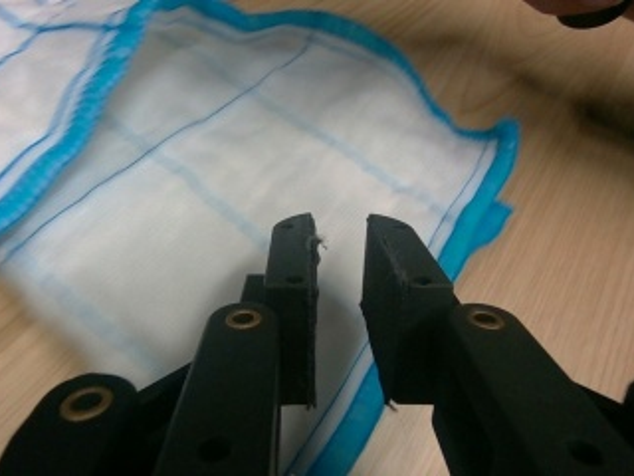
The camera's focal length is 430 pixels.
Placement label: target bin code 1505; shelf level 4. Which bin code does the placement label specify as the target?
The label specifies bin code 1505.
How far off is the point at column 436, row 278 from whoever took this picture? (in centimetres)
Maybe 7.5 centimeters.
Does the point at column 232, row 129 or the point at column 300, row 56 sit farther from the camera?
The point at column 300, row 56 is more distant.
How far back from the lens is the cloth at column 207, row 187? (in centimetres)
Roughly 14.0 centimeters.
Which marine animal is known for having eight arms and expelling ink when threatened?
The octopus
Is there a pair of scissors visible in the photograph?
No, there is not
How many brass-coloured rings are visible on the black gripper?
There are three brass-coloured rings visible on the gripper.
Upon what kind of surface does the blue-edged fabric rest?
A light wood-grain surface
